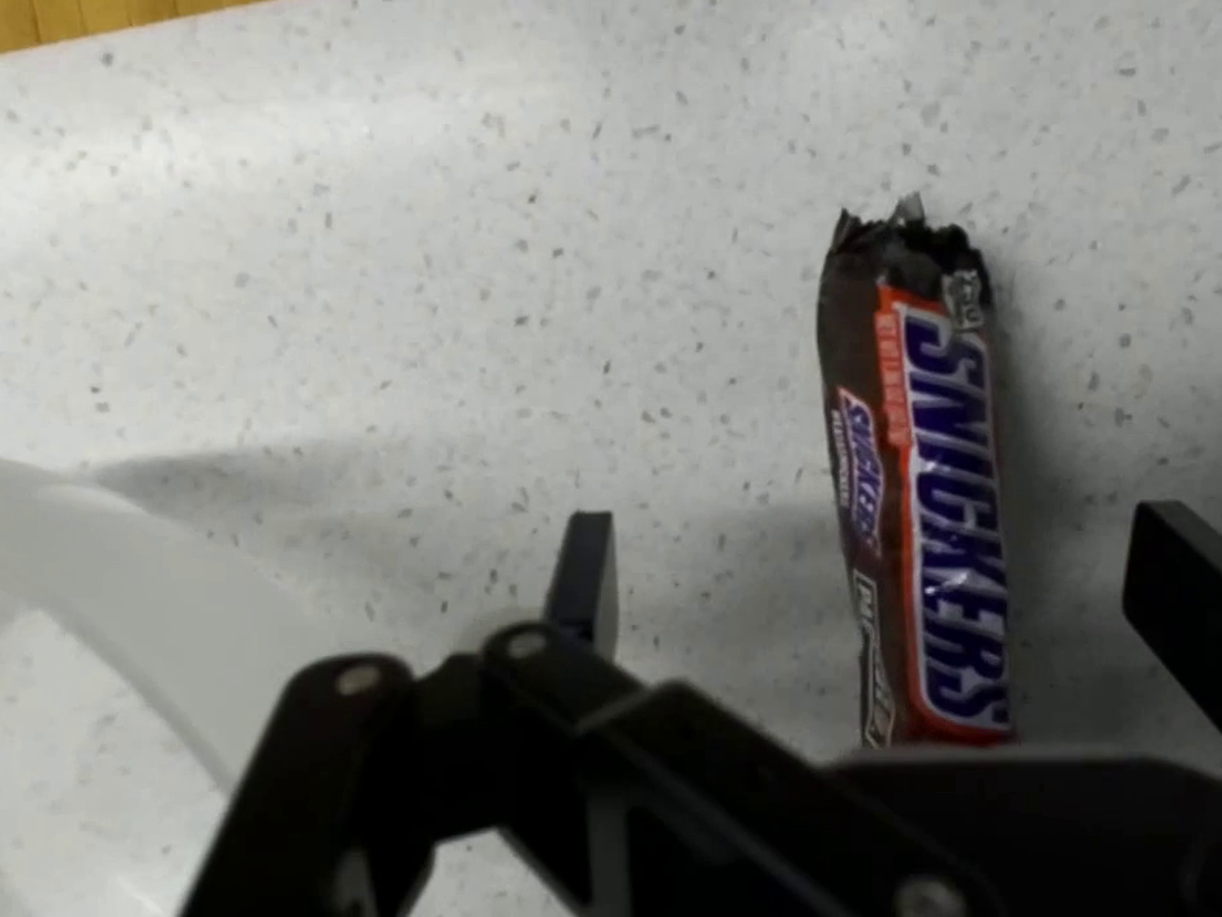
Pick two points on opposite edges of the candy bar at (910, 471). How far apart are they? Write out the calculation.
Physical size ≈ 3.2 cm
Opposite edges: (831, 476), (995, 467)
Size in pixels = √((995 - 831)² + (476 - 467)²) = 164 px
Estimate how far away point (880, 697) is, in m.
0.189
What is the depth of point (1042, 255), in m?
0.186
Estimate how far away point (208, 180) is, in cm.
20.5
